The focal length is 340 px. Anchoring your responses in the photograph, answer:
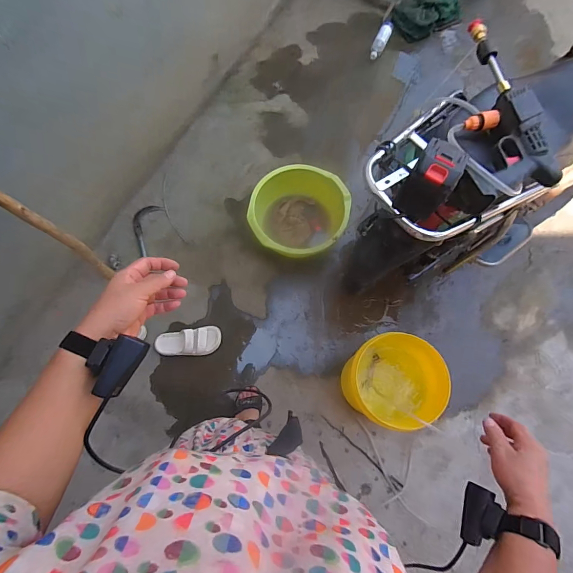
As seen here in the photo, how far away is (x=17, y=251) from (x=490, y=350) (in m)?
2.004

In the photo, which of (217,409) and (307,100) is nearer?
(217,409)

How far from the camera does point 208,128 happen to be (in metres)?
1.665

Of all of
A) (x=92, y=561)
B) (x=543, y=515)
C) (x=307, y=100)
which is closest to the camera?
(x=92, y=561)

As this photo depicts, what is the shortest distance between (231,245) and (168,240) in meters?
0.286

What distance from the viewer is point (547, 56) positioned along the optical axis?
2.057m

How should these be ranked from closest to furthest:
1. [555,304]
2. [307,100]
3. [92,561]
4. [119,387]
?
[92,561] < [119,387] < [555,304] < [307,100]

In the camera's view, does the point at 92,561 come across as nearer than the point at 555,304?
Yes

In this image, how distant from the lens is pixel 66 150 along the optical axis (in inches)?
44.31

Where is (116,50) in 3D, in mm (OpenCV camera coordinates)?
(-549, -759, 1103)

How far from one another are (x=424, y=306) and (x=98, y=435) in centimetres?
143.9

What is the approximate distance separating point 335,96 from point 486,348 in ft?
4.536

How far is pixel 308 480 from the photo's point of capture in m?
0.347

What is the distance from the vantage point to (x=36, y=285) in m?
1.472

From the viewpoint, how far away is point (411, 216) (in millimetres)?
634

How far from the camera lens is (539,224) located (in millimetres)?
1599

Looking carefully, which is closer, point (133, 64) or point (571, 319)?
point (133, 64)

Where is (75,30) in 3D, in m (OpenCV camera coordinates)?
(-0.598, -0.723, 0.966)

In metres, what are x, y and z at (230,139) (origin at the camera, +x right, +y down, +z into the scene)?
(-0.277, -0.712, 1.671)

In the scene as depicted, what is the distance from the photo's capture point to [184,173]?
158.2 cm

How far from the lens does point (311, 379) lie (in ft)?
4.494

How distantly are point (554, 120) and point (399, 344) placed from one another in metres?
0.727

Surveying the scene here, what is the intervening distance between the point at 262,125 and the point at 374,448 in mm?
1553
